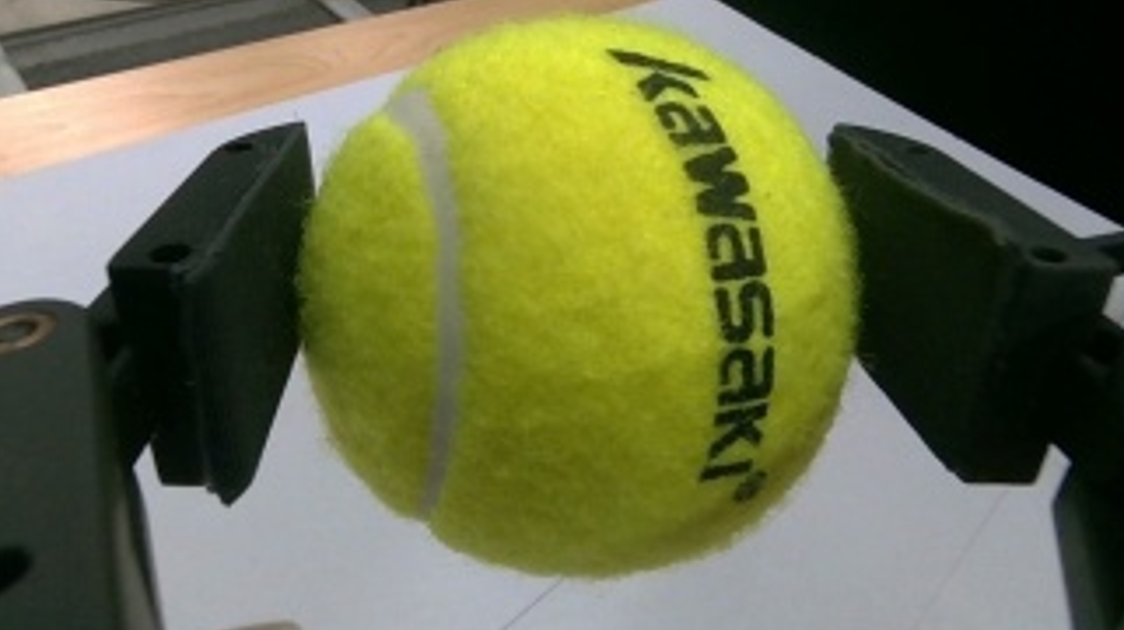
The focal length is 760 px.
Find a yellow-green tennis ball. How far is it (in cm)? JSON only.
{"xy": [576, 281], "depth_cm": 7.6}
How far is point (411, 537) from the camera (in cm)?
26.4
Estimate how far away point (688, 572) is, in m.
0.272
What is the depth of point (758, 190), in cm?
8.2
